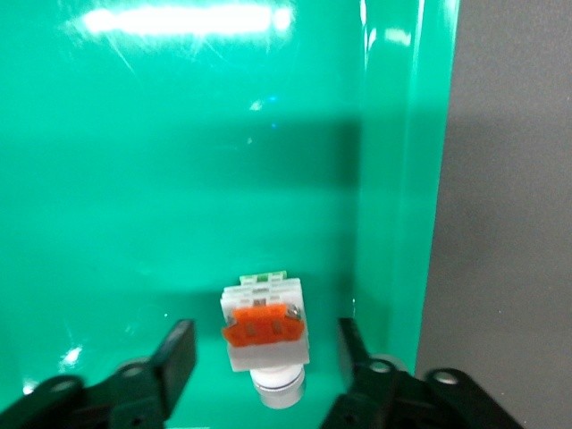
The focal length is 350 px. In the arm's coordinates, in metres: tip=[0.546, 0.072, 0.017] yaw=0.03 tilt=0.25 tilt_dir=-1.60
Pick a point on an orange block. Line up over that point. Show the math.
Orange block: at (265, 335)
Spot straight below the gripper: (267, 349)
Error right in the picture ≈ 0.000 m
Error up in the picture ≈ 0.013 m
Picture right, in the arm's axes = (cos(yaw), sin(yaw)) = (cos(0.03), sin(0.03)) = (1.000, 0.030)
Picture up, in the arm's axes = (-sin(yaw), cos(yaw)) = (-0.030, 1.000)
Move = error right × picture right + error up × picture up = 0.000 × (1.000, 0.030) + 0.013 × (-0.030, 1.000) = (0.000, 0.013) m
Target = tip + move = (0.546, 0.072) + (0.000, 0.013) = (0.546, 0.085) m
Length of the move = √(0.000² + 0.013²) = 0.013 m
Lined up before moving (within 0.02 m)? 0.013 < 0.02, so yes
